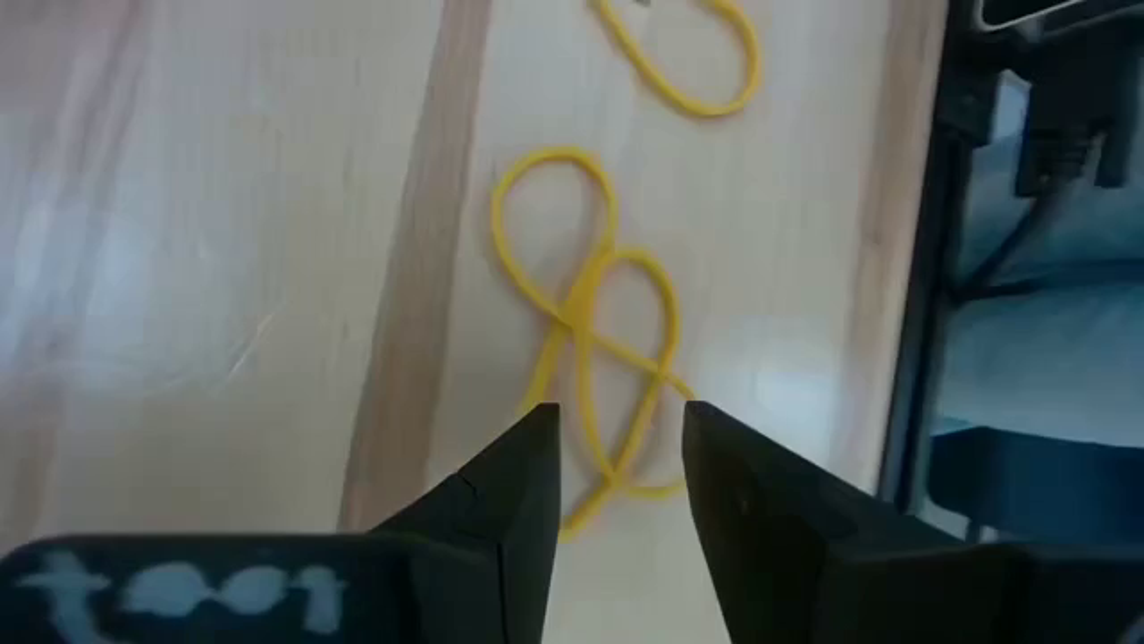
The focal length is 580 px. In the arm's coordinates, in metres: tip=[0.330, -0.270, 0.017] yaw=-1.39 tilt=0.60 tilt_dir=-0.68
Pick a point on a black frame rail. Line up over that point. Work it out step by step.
Black frame rail: pixel (930, 269)
Where the gripper would land: (576, 416)
Offset right in the picture ≈ 0.114 m
Offset up in the picture ≈ 0.038 m
Picture right, in the arm's axes = (cos(yaw), sin(yaw)) = (cos(-1.39), sin(-1.39)) = (0.180, -0.984)
Picture up, in the arm's axes = (-sin(yaw), cos(yaw)) = (0.984, 0.180)
Move = offset right × picture right + offset up × picture up = 0.114 × (0.180, -0.984) + 0.038 × (0.984, 0.180) = (0.058, -0.105) m
Goal = tip + move = (0.330, -0.270) + (0.058, -0.105) = (0.388, -0.375) m
Distance to move = √(0.058² + (-0.105)²) = 0.120 m
Lined up already (within 0.02 m)? 0.120 ≥ 0.02, so no
